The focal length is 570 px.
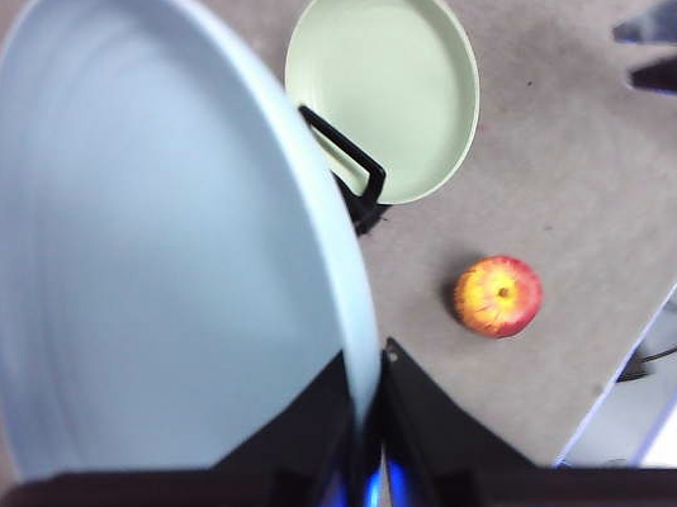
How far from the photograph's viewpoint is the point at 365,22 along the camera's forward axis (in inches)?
19.69

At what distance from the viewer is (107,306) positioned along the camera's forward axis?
0.666 ft

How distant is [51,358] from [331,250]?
0.564ft

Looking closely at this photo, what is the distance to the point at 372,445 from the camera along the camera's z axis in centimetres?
11.3

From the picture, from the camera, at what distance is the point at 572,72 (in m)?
0.647

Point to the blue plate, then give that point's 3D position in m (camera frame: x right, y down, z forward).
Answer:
[147,228], at (-0.058, -0.008, 0.181)

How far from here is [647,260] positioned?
1.827 ft

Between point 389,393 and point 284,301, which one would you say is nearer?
point 389,393

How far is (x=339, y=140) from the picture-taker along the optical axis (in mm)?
516

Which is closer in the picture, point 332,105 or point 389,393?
point 389,393

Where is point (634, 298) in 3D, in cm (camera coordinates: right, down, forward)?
(28.4, 4.3, 54.0)

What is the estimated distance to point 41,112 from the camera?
204 millimetres

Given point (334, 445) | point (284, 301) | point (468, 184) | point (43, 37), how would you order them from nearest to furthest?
point (334, 445), point (284, 301), point (43, 37), point (468, 184)

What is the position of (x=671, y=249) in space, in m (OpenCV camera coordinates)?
(0.334, -0.004, 0.562)

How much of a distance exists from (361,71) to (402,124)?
0.061m

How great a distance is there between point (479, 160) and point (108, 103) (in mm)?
471

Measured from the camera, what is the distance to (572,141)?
0.609 metres

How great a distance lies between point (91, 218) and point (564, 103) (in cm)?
56.7
